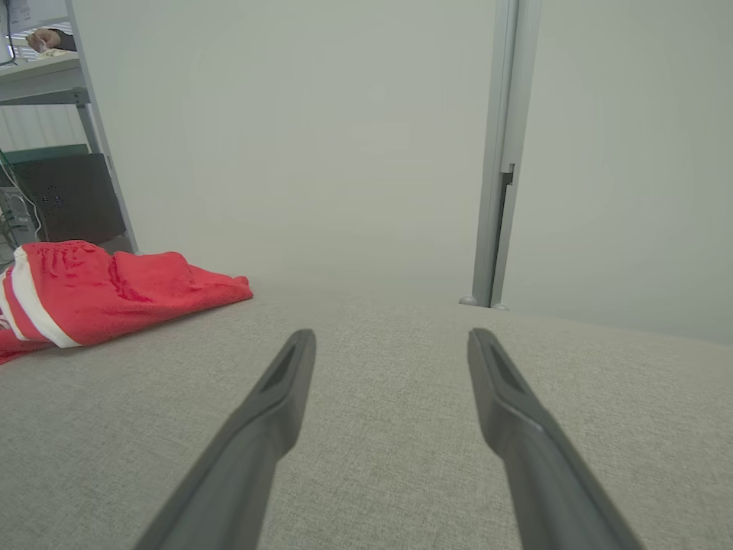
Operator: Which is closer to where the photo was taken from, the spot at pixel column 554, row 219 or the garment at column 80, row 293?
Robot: The garment at column 80, row 293 is closer to the camera.
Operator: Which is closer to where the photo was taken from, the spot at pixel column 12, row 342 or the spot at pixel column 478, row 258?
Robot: The spot at pixel column 12, row 342 is closer to the camera.
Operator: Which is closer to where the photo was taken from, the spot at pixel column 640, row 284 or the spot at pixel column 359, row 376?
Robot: The spot at pixel column 359, row 376 is closer to the camera.
